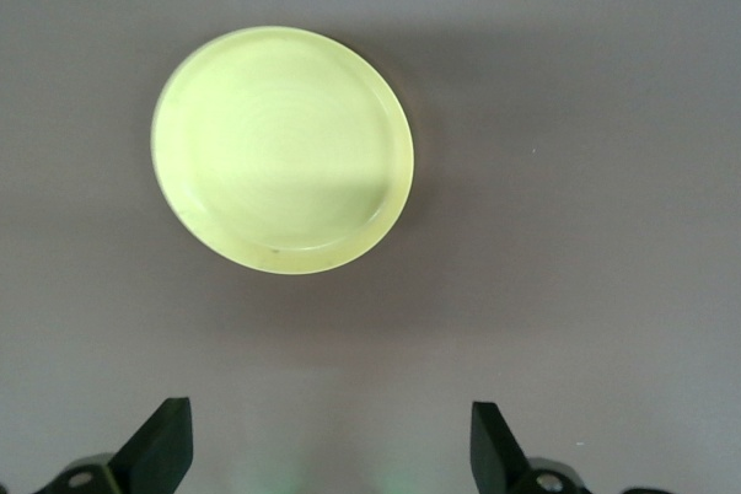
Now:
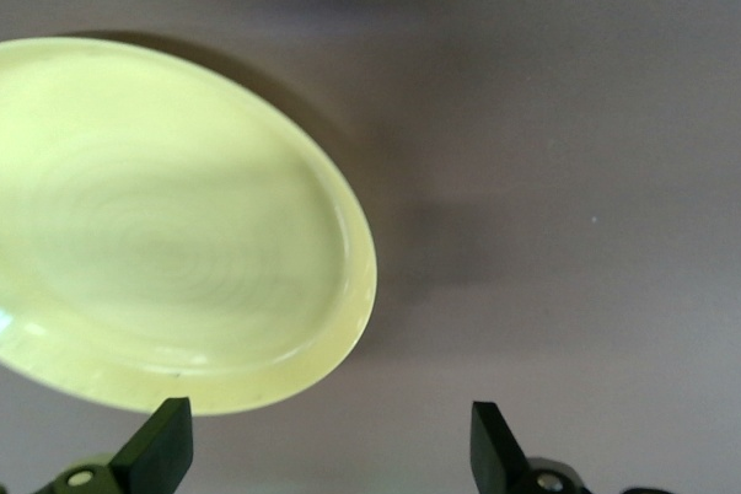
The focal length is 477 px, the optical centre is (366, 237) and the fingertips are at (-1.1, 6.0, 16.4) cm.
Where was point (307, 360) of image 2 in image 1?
[359, 240]
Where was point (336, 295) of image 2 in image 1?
[381, 203]
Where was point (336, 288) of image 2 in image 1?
[381, 196]
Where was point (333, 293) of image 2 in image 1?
[379, 199]
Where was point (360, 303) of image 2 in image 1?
[393, 208]
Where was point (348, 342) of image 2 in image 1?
[382, 231]
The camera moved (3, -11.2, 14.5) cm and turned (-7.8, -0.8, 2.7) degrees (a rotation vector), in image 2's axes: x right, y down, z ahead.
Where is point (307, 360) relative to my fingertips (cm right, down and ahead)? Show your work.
Same point in image 1: (359, 240)
Lens distortion: small
Without the rotation = (359, 240) rotated by (7.8, 0.8, -2.7) degrees = (364, 175)
Disparity in y = 175 - 360 = -185 px
Pixels from centre = 175 - 237 = -62 px
Depth = (focal length × move down - pixels from centre × move ahead) / disparity = (477 × (-11.2) - (-62) × 14.5) / (-185) = (-5342.4 - (-899)) / (-185) = -4443.4 / (-185) = 24.0 cm
Right of the camera = (x - centre x) × depth / focal length = (307 - 366) × 24.0 / 477 = -3.0 cm
Down from the camera = (y - centre y) × depth / focal length = (360 - 237) × 24.0 / 477 = 6.2 cm
From the fingertips = (right, down, depth) - fingertips = (-3.0, 6.2, 24.0) - (-1.1, 6.0, 16.4) = (-1.9, 0.2, 7.6) cm
Would closing now pinch that exact spot? no
